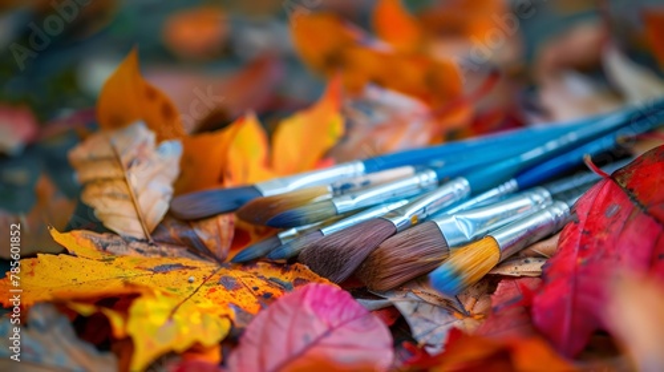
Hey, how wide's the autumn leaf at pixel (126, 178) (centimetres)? 3.7 centimetres.
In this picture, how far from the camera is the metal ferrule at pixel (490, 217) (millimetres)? 323 millimetres.
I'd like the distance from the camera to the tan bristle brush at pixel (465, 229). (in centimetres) 31.7 centimetres.
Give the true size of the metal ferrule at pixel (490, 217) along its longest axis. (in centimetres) 3.7 centimetres.
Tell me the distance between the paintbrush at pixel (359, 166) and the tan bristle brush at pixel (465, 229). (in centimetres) 5.2 centimetres.
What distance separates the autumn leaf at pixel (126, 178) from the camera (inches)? 13.4 inches.
